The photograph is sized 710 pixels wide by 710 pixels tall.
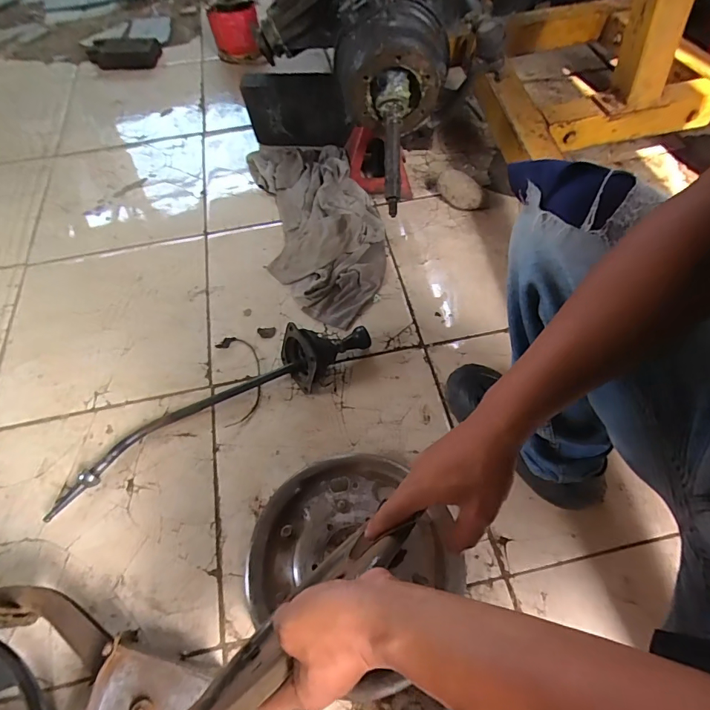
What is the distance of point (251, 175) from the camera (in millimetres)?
1005

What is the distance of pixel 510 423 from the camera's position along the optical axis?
0.321 metres

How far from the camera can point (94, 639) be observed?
1.717 feet

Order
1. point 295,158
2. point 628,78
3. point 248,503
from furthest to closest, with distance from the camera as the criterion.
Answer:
point 295,158, point 628,78, point 248,503

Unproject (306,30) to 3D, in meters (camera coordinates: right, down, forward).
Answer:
(-0.100, -0.669, 0.869)

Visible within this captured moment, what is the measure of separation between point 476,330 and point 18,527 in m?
0.821

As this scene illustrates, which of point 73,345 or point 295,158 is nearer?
point 73,345

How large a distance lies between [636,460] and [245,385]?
0.588 meters

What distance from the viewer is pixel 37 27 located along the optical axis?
4.174 feet

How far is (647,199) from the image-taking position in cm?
35.5

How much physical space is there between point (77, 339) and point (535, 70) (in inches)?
49.77

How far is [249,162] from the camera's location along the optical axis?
101.2 cm

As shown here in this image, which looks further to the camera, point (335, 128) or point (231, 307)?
point (335, 128)

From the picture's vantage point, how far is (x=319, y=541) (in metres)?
0.612

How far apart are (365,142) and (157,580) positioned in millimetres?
919

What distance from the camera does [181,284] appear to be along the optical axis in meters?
0.870

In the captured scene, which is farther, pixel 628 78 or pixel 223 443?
pixel 628 78

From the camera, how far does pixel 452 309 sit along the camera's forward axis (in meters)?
0.836

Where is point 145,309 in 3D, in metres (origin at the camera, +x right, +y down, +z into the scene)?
(-0.418, -0.091, 0.839)

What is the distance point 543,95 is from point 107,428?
1.281 m

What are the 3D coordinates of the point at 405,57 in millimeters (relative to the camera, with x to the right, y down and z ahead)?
(74, -441, 624)

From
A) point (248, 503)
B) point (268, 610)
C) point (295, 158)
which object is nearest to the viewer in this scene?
point (268, 610)

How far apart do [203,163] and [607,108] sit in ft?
2.928
